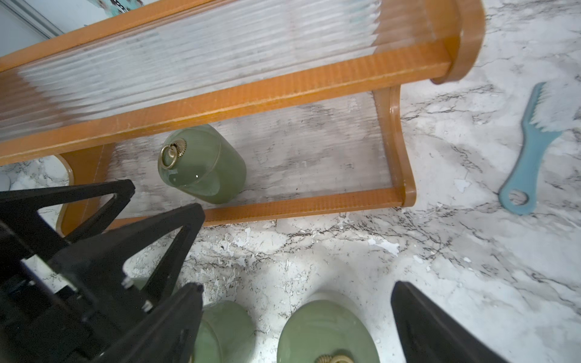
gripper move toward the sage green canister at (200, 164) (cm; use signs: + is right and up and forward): -9.3, +1.0, +12.5
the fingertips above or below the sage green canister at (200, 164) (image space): below
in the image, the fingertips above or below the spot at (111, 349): above
